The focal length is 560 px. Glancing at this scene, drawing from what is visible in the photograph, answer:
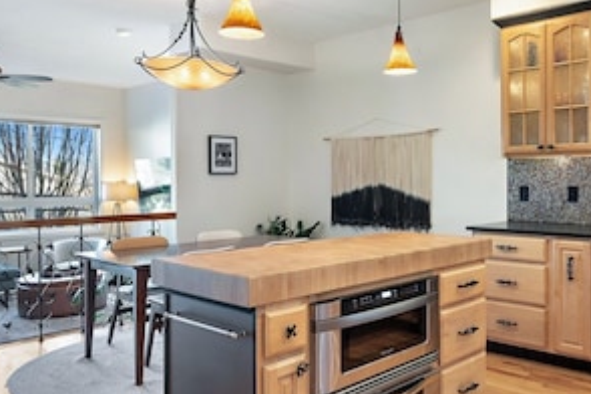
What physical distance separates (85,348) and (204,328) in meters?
2.83

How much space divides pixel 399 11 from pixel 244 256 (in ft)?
10.5

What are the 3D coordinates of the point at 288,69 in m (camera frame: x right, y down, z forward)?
(-0.03, -1.45, 6.46)

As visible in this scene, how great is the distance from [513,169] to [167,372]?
317 cm

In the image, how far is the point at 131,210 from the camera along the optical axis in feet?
27.3

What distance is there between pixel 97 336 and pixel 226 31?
339 centimetres

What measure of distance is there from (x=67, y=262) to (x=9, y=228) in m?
2.67

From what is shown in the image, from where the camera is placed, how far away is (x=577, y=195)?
394 centimetres

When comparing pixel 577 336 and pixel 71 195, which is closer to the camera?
pixel 577 336

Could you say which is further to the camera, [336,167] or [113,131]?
[113,131]

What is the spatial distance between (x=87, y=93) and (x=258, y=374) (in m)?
7.86

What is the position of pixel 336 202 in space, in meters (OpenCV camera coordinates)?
(0.49, 0.05, 6.16)

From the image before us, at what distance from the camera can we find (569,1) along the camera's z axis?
3.58m

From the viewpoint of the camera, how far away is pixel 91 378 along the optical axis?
407 centimetres

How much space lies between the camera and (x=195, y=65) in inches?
146

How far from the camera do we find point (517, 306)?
12.3 ft

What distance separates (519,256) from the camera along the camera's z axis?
3.72 meters

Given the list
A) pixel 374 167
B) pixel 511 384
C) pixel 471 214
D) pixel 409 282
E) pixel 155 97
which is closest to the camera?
pixel 409 282

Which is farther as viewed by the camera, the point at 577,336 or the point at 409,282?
the point at 577,336

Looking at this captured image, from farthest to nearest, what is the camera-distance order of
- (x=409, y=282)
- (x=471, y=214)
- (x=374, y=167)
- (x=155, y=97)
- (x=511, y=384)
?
(x=155, y=97) > (x=374, y=167) > (x=471, y=214) > (x=511, y=384) > (x=409, y=282)

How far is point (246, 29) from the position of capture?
109 inches

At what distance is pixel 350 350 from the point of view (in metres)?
2.23

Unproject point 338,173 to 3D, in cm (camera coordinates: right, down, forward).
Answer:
(51, -26, 613)
